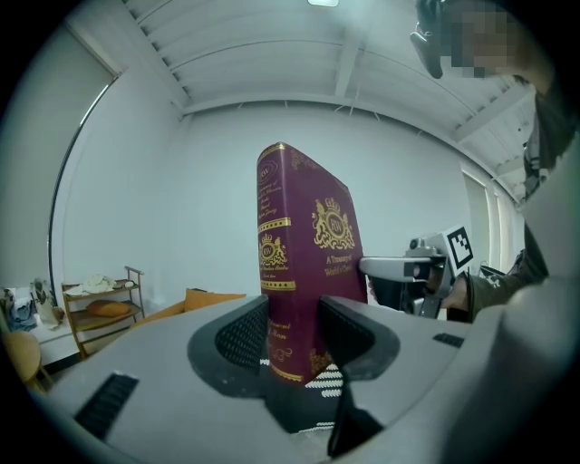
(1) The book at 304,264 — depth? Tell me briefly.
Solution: 0.097 metres or so.
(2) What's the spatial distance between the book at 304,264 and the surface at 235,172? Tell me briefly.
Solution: About 1.301 metres apart.
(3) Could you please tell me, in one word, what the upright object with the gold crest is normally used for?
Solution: Reading
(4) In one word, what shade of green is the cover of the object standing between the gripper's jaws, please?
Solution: Maroon
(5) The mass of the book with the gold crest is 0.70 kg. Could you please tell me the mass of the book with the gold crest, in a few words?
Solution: It is 0.70 kg.
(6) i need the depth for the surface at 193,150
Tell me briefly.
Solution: 1.192 metres, roughly.
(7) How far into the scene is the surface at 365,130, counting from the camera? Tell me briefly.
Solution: 1.144 metres or so.
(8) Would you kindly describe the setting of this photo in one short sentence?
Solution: It is an indoor room with pale walls and a white ceiling.
